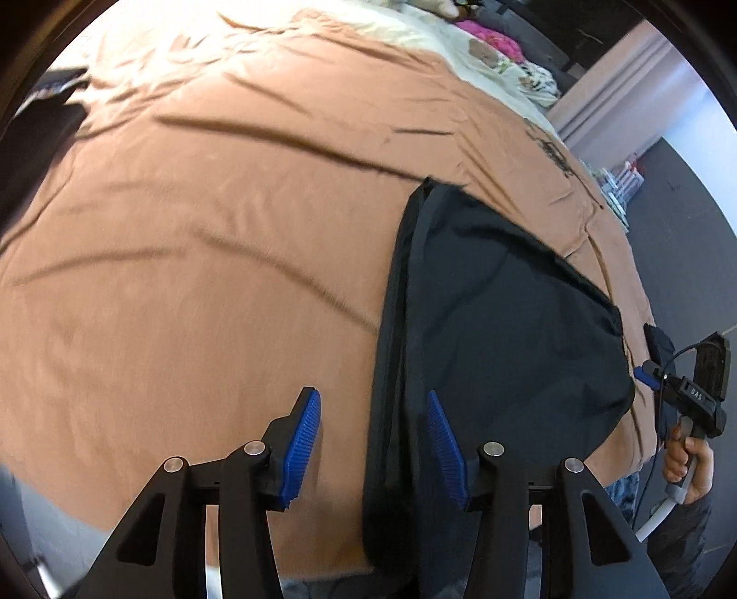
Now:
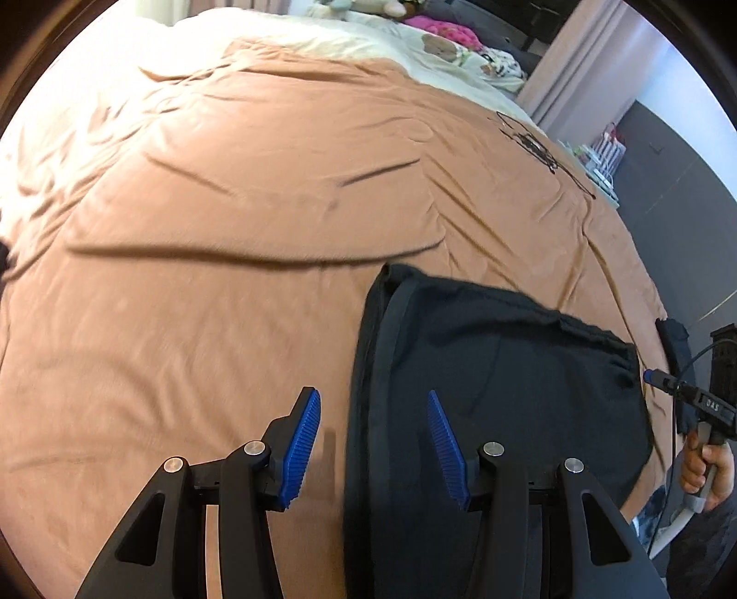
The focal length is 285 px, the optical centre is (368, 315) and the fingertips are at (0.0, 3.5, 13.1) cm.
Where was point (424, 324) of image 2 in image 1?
[452, 217]
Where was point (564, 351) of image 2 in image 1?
[558, 282]
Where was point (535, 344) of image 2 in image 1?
[534, 267]
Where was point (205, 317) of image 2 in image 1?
[286, 177]
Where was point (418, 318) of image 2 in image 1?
[450, 212]
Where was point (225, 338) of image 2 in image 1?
[302, 193]
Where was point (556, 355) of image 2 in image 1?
[551, 284]
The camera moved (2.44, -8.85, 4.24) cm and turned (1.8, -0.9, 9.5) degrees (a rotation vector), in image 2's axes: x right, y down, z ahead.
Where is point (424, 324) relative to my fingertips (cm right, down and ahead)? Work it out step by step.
Same point in image 1: (452, 217)
Lens distortion: too large to triangulate
Estimated depth ≈ 17.3 cm
Right of the camera = (x - centre x) × depth / focal length = (424 - 368) × 17.3 / 285 = 3.4 cm
Down from the camera = (y - centre y) × depth / focal length = (324 - 315) × 17.3 / 285 = 0.5 cm
Offset = (right, down, depth) - fingertips = (3.4, 0.5, 17.3) - (0.0, 3.5, 13.1) = (3.4, -3.0, 4.2) cm
Between the fingers? no
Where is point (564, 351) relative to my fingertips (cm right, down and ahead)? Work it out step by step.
Same point in image 1: (558, 282)
Lens distortion: too large to triangulate
Estimated depth ≈ 19.3 cm
Right of the camera ≈ 16.1 cm
Down from the camera ≈ 3.0 cm
Offset = (right, down, depth) - fingertips = (16.1, 3.0, 19.3) - (0.0, 3.5, 13.1) = (16.1, -0.5, 6.2) cm
Between the fingers? no
